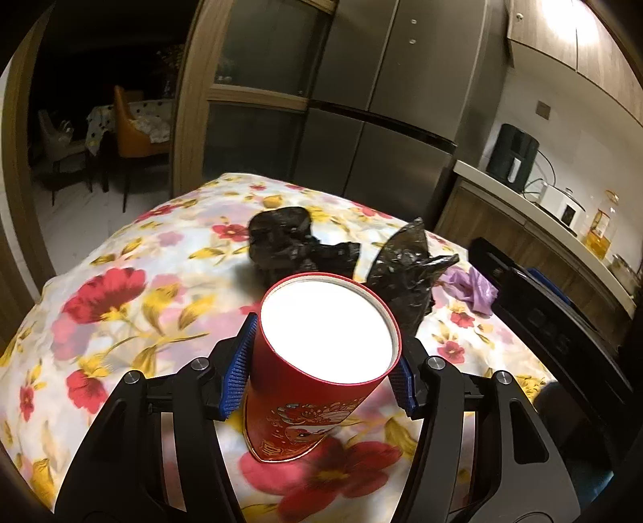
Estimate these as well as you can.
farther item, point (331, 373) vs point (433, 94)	Point (433, 94)
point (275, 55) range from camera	84.3 centimetres
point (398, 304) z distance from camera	17.0 centimetres
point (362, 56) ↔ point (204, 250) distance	102.1 centimetres
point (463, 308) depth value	26.2 centimetres
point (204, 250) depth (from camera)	22.5 centimetres
